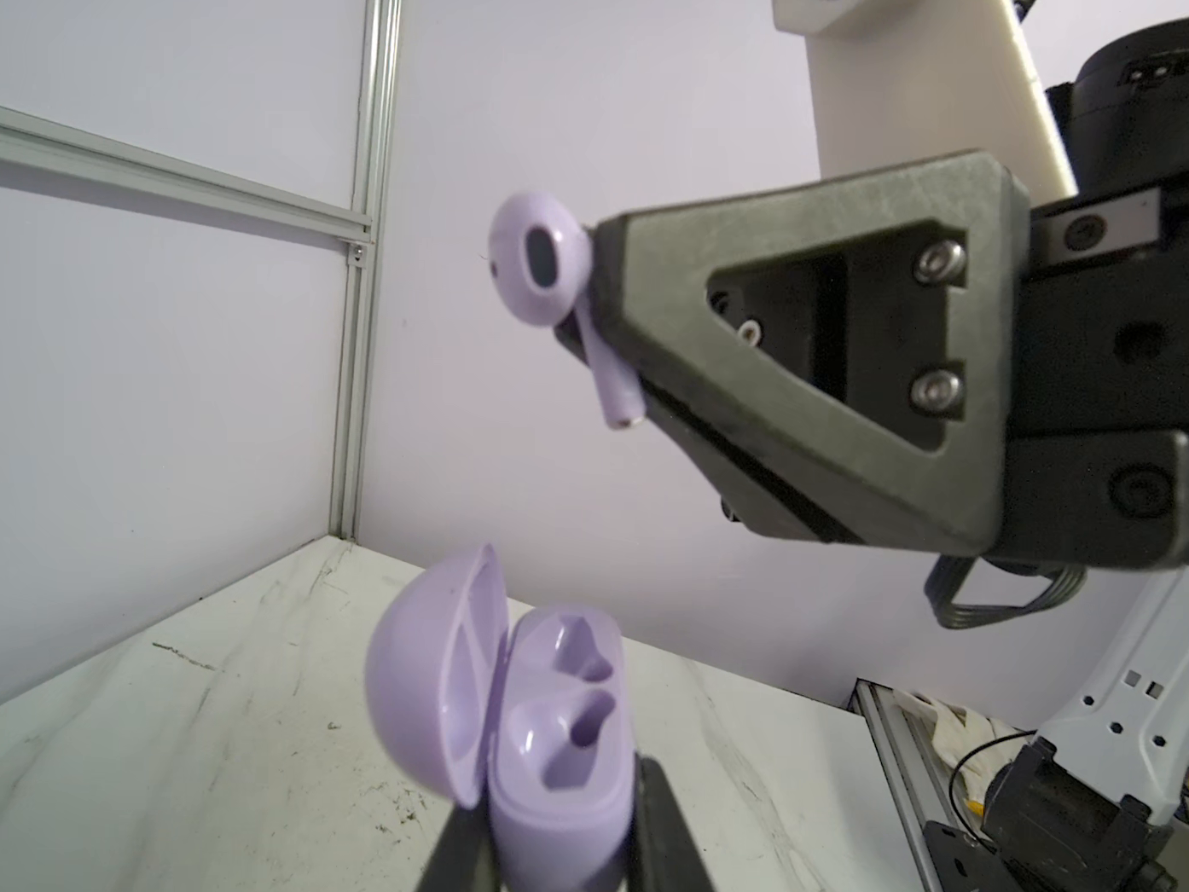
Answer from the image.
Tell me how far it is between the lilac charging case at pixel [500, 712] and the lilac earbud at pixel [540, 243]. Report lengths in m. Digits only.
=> 0.060
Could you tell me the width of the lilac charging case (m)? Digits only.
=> 0.047
